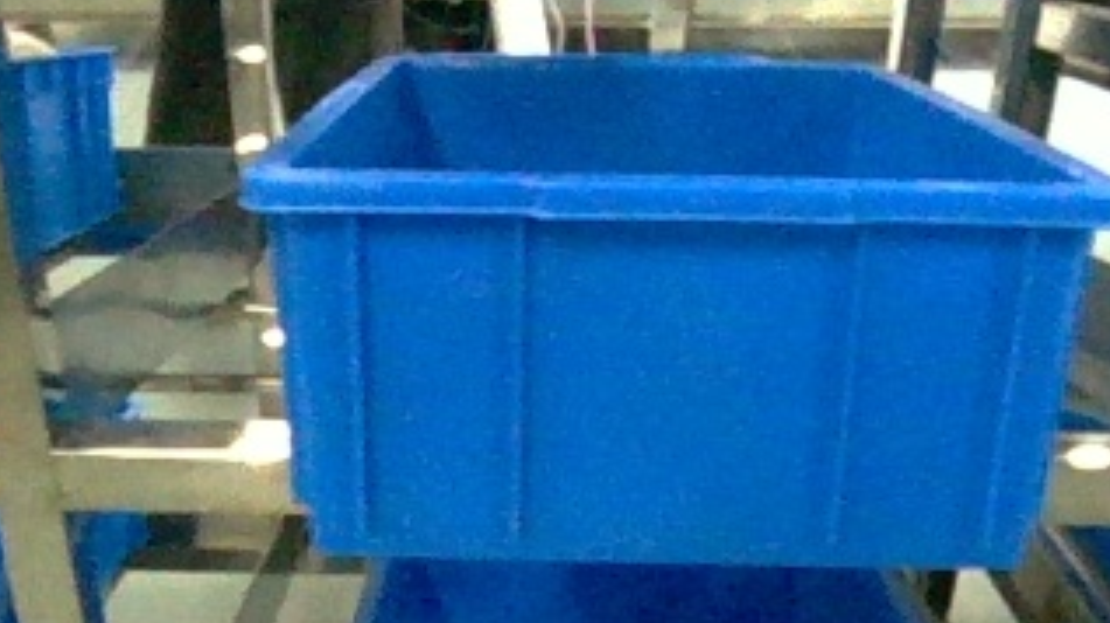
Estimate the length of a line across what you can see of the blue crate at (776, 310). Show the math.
Real size ≈ 32.3 cm
Edges: (283, 301), (1074, 317)
Size in pixels = √((1074 - 283)² + (317 - 301)²) = 791 px
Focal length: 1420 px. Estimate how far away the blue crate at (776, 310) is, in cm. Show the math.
Distance = focal length × real size / size in pixels = 1420 × 32.3 / 791 = 58.0 cm
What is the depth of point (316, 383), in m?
0.587
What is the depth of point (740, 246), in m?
0.556
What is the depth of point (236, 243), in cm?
126.1
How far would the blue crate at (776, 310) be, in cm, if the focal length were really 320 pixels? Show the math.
Distance = focal length × real size / size in pixels = 320 × 32.3 / 791 = 13.1 cm
